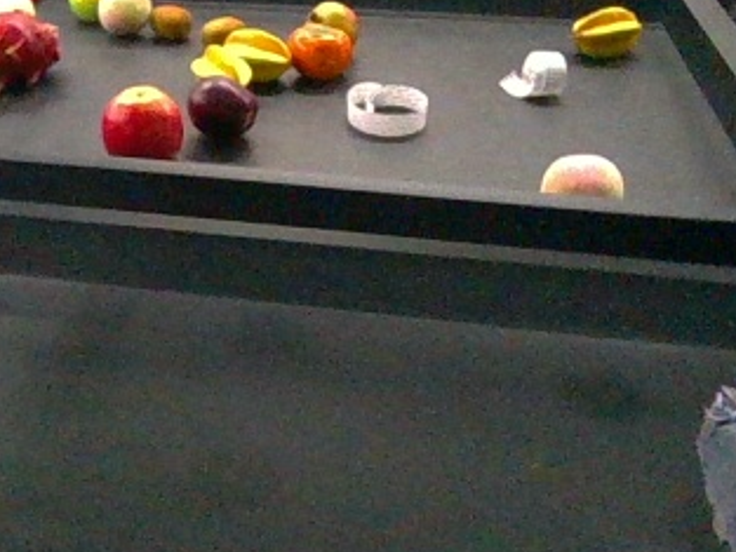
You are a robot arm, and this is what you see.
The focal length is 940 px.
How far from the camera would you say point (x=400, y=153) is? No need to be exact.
113 centimetres

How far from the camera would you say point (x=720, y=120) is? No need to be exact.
124 centimetres

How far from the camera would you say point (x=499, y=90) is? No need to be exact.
129 centimetres

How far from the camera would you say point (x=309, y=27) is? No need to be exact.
129 centimetres

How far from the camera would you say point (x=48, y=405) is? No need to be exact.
74 centimetres

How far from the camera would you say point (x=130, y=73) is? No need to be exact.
128 centimetres

